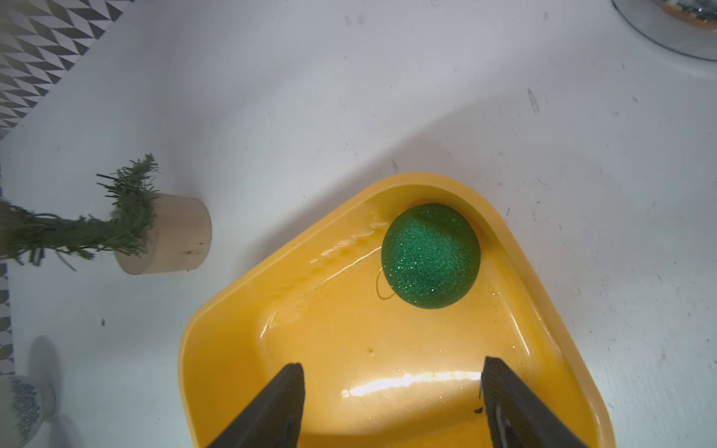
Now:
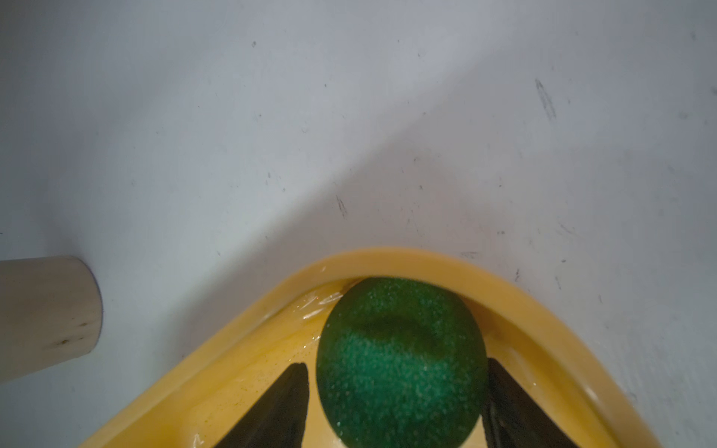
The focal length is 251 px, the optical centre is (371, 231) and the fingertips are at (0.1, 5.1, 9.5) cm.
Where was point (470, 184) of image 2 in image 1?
[482, 152]
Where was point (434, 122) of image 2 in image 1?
[461, 113]
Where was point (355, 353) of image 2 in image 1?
[412, 233]
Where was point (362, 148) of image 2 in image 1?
[411, 128]
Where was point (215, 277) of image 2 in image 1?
[298, 212]
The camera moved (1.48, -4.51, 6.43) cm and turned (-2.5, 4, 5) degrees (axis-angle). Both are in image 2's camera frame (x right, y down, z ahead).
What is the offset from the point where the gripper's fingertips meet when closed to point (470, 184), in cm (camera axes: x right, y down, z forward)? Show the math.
Same point in image 1: (482, 152)
Lens distortion: small, but non-square pixels can throw off triangulation
Depth by eye ≈ 11.3 cm
Right of the camera = (x − centre x) × depth / focal length = (470 − 371) × 11.3 / 251 = 4.5 cm
Down from the camera = (y − centre y) × depth / focal length = (184 − 231) × 11.3 / 251 = -2.1 cm
Offset = (right, down, depth) − fingertips = (4.5, -2.1, 11.3) − (0.1, 5.1, 9.5) = (4.4, -7.2, 1.8) cm
Between the fingers? no
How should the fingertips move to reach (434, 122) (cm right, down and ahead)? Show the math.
Same point in image 1: (461, 113)
Lens distortion: small, but non-square pixels can throw off triangulation
Depth by eye ≈ 11.7 cm
Right of the camera ≈ 2.9 cm
Down from the camera ≈ -4.8 cm
Offset = (right, down, depth) − fingertips = (2.9, -4.8, 11.7) − (0.1, 5.1, 9.5) = (2.8, -9.9, 2.2) cm
Between the fingers? no
